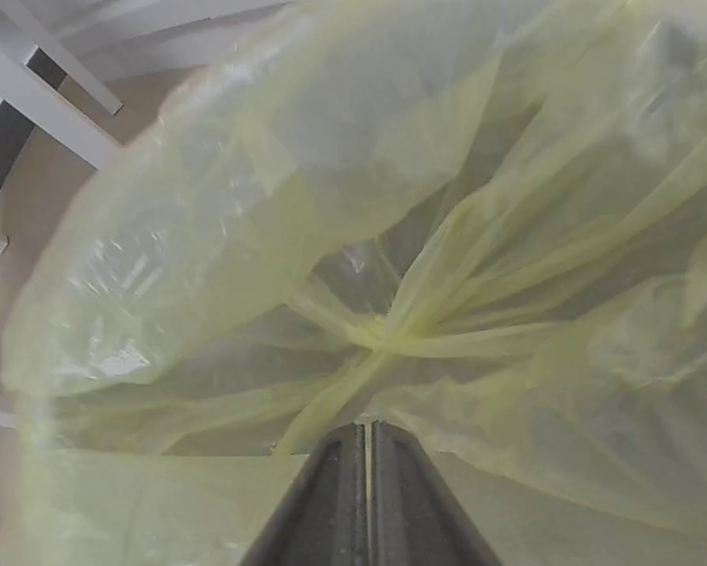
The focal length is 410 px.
* **the spot at pixel [107, 112] depth (from camera):** 0.606 metres
* **the spot at pixel [121, 106] depth estimate:** 0.591 metres
* **spatial distance the spot at pixel [162, 50] to the spot at pixel [1, 270]:** 0.475 metres
* **depth at the spot at pixel [79, 129]:** 0.269 metres
* **3D dist the spot at pixel [107, 112] to the spot at pixel [121, 106]:** 0.041 metres
* **Euclidean the spot at pixel [223, 33]–the spot at pixel [38, 172]:** 0.476 metres
* **the spot at pixel [38, 172] camera distance:** 0.637 metres
